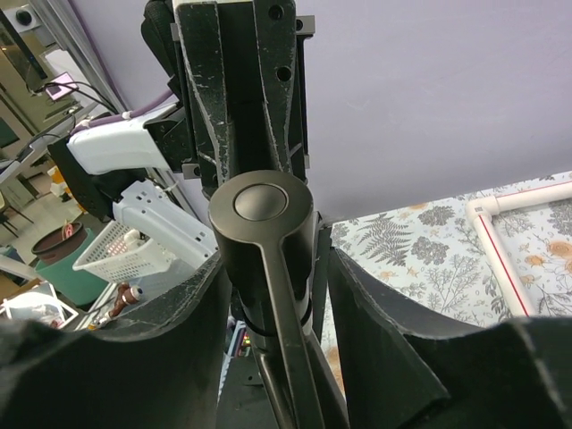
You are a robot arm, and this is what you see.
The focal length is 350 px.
Could you estimate how far point column 212, row 81 is from the camera (m)? Answer in JSON. Answer: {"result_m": 0.173}
Could you estimate how far point column 210, row 188 is from the camera (m)? Answer in JSON. Answer: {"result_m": 0.201}
Could you estimate how far point column 122, row 99 is from the camera (m)? Answer in JSON. Answer: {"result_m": 0.699}
